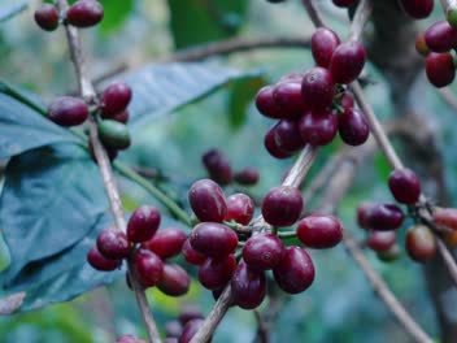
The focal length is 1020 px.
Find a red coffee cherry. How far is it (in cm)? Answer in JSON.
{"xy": [294, 270], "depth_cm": 33.2}
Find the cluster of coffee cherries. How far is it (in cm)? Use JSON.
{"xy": [256, 244], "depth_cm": 32.2}
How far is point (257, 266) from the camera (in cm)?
32.3
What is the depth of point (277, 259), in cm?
32.6
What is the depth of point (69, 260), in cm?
43.3
